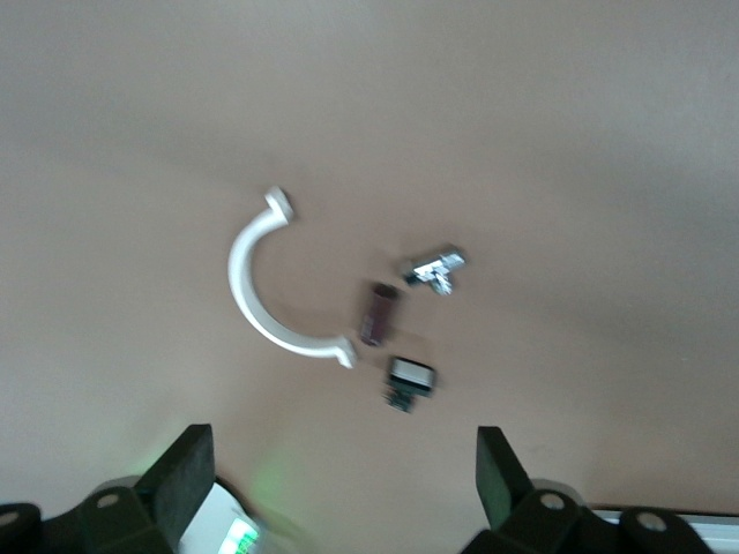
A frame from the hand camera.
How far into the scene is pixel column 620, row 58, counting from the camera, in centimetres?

34.4 cm

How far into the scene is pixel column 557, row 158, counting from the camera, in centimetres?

38.3 cm

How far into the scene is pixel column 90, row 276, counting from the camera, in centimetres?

51.9 cm

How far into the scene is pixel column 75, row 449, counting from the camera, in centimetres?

66.2 cm

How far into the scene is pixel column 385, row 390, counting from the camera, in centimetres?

52.0 cm

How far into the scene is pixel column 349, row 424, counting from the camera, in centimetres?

55.2 cm

